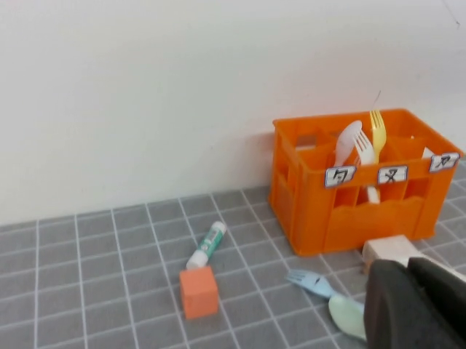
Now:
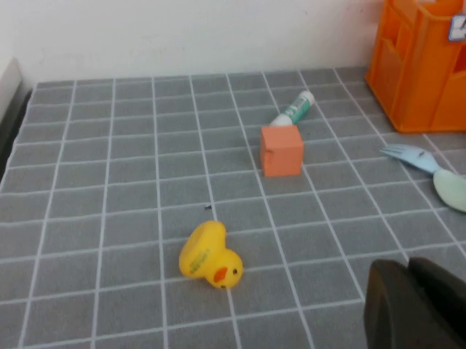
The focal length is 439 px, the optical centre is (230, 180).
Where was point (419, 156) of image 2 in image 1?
[316, 283]
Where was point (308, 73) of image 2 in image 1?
[219, 197]
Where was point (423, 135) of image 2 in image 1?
[319, 255]
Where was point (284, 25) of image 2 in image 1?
[193, 160]
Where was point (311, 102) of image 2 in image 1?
[223, 232]
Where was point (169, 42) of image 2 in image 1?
[89, 184]
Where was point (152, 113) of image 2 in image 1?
[76, 257]
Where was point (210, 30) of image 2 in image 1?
[127, 171]
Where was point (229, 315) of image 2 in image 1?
out of view
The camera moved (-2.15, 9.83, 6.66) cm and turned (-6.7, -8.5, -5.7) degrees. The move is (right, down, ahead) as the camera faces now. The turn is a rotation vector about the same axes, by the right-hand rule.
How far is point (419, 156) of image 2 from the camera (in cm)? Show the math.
In image 1: (316, 283)
Lens distortion: small
With the camera's turn undone = (316, 283) rotated by (6.7, 8.5, 5.7) degrees = (375, 244)
Shift in y = 244 − 156 = 88 px
Pixels from centre = 244 − 180 = 64 px
Depth = (focal length × move down − pixels from centre × move ahead) ÷ shift = (439 × 9.83 − 64 × 6.66) ÷ 88 = (4315.37 − 426.24) ÷ 88 = 3889.13 ÷ 88 = 44.2 cm
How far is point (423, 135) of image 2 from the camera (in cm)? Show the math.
In image 1: (319, 255)
Lens distortion: small
With the camera's turn undone = (319, 255) rotated by (6.7, 8.5, 5.7) degrees = (382, 217)
Shift in y = 217 − 135 = 82 px
Pixels from centre = 217 − 180 = 37 px
Depth = (focal length × move down − pixels from centre × move ahead) ÷ shift = (439 × 9.83 − 37 × 6.66) ÷ 82 = (4315.37 − 246.42) ÷ 82 = 4068.95 ÷ 82 = 49.6 cm
